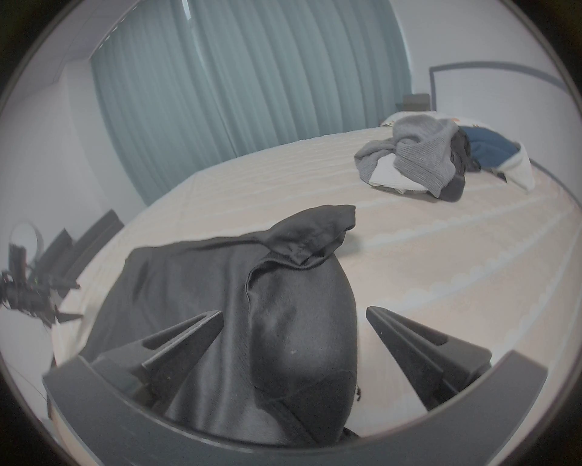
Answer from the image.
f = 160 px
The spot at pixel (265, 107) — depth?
Looks like 1065mm.

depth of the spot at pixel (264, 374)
About 85mm.

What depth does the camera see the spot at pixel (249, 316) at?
Estimated at 126mm.

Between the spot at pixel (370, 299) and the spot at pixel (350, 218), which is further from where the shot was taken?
The spot at pixel (350, 218) is further.

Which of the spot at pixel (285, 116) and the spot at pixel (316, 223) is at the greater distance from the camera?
It would be the spot at pixel (285, 116).

